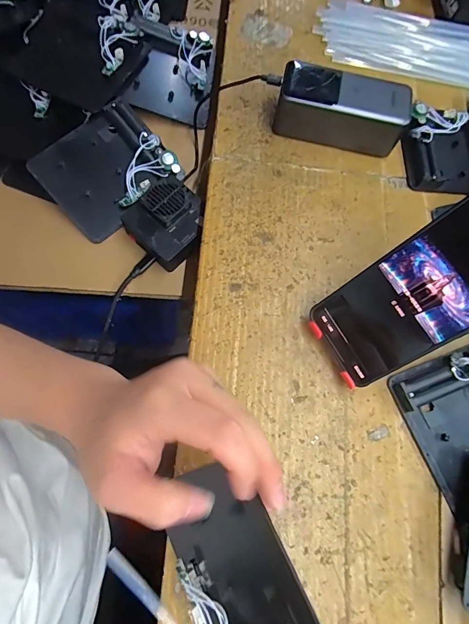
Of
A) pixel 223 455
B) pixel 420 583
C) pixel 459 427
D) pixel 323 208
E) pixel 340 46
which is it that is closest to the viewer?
pixel 223 455

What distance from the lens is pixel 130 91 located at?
439 mm

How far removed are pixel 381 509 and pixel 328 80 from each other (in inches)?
15.54

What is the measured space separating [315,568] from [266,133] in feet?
1.339

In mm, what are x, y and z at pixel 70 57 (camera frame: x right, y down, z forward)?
(-186, -288, 428)

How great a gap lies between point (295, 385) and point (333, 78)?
30.4cm

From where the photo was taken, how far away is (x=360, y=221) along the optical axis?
0.382 metres

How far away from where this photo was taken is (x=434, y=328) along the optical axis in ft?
0.895

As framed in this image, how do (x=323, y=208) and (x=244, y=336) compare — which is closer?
(x=244, y=336)

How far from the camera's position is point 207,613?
0.243 meters

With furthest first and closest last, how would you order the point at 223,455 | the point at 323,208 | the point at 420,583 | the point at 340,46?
the point at 340,46 > the point at 323,208 > the point at 420,583 > the point at 223,455

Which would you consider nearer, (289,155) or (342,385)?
(342,385)

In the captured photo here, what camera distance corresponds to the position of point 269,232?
0.372 m

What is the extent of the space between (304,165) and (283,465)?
0.297 m

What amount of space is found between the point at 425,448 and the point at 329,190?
258 millimetres

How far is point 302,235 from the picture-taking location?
37.2 cm

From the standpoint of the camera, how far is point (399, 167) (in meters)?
0.408

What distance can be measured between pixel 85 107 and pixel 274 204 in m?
0.244

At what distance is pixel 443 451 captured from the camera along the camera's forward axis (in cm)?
31.0

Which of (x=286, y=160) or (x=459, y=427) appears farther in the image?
(x=286, y=160)

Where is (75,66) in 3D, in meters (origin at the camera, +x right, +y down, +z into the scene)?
(-0.179, -0.276, 0.425)

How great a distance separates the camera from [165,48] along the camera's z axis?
1.559ft

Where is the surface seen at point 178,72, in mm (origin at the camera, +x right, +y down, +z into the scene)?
(-71, -303, 478)
